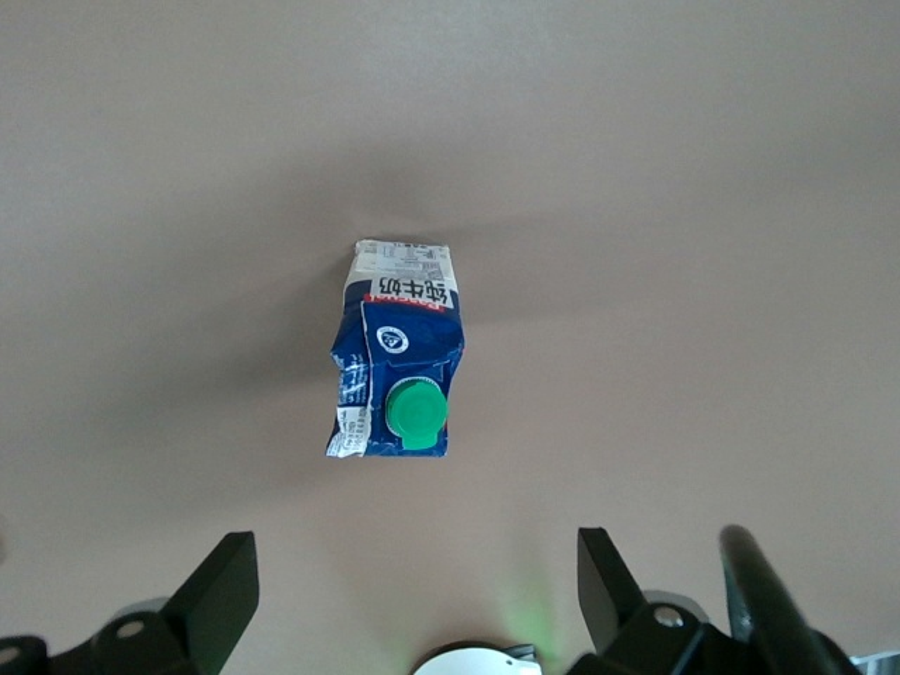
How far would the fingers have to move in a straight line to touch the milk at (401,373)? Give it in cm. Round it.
approx 12 cm

